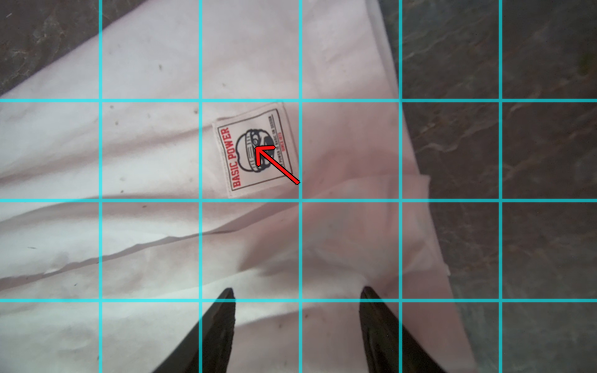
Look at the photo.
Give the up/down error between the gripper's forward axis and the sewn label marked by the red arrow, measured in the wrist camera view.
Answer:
up 5.2cm
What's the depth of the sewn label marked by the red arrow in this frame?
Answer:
11.1cm
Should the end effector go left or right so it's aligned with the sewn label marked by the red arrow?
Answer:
left
